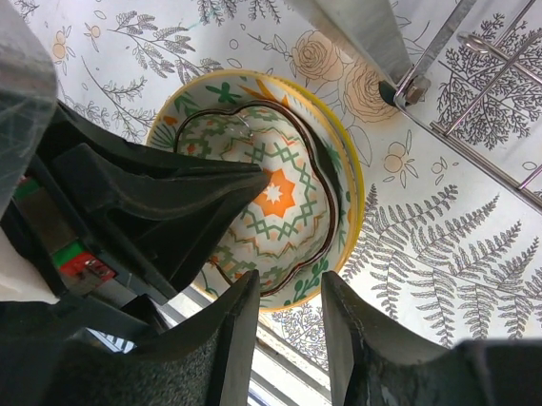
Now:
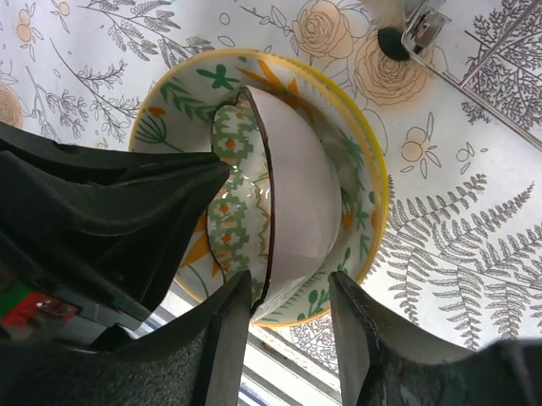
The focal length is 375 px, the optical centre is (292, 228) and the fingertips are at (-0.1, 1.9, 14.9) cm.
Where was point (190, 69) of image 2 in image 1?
[199, 86]
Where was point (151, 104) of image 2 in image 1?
[166, 113]
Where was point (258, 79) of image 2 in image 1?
[257, 95]
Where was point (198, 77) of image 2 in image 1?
[206, 92]
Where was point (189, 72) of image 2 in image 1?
[198, 88]
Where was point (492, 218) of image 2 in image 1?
[463, 225]
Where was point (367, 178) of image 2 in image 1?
[344, 179]
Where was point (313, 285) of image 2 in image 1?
[299, 276]
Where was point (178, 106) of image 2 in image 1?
[188, 116]
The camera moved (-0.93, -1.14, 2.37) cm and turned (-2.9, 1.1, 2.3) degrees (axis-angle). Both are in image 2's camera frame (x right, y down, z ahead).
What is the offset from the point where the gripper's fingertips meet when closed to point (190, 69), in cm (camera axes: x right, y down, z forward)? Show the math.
Match in image 1: (199, 86)
Lens distortion: small
Corrected for the turn = (199, 86) rotated by (2.9, -1.1, -2.3) degrees = (183, 67)
Parallax in x = 183 − 190 = -7 px, too small to triangulate
Depth ≈ 15.0 cm
Right of the camera = (x − centre x) × depth / focal length = (190 − 292) × 15.0 / 375 = -4.1 cm
Down from the camera = (y − centre y) × depth / focal length = (69 − 228) × 15.0 / 375 = -6.4 cm
Offset = (right, down, depth) − fingertips = (-4.1, -6.4, 15.0) − (-0.1, 1.9, 14.9) = (-4.0, -8.3, 0.1) cm
Between the fingers? no
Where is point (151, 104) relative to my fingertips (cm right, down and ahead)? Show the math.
Match in image 1: (166, 113)
Lens distortion: small
Corrected for the turn = (166, 113) rotated by (2.9, -1.1, -2.3) degrees = (151, 96)
Parallax in y = 96 − 104 = -8 px, too small to triangulate
Depth ≈ 16.3 cm
Right of the camera = (x − centre x) × depth / focal length = (151 − 292) × 16.3 / 375 = -6.1 cm
Down from the camera = (y − centre y) × depth / focal length = (104 − 228) × 16.3 / 375 = -5.4 cm
Offset = (right, down, depth) − fingertips = (-6.1, -5.4, 16.3) − (-0.1, 1.9, 14.9) = (-6.0, -7.3, 1.4) cm
Between the fingers? no
